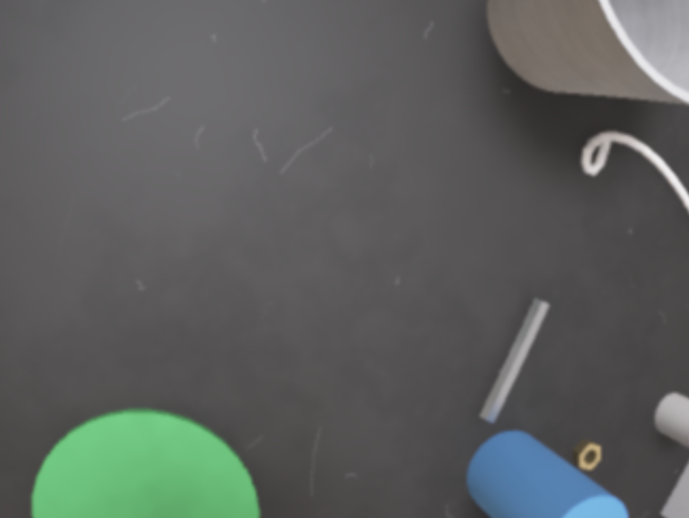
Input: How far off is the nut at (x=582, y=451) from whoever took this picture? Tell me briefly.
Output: Its depth is about 27.6 centimetres.
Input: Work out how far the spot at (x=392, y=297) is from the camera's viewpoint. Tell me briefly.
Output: About 24.8 centimetres.
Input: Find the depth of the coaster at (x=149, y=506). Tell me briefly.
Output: Roughly 22.7 centimetres from the viewpoint.
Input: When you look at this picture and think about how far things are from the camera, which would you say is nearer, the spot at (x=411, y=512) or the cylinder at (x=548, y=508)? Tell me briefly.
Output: That would be the cylinder at (x=548, y=508).
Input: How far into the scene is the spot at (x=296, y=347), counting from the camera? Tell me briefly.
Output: About 24.0 centimetres from the camera.
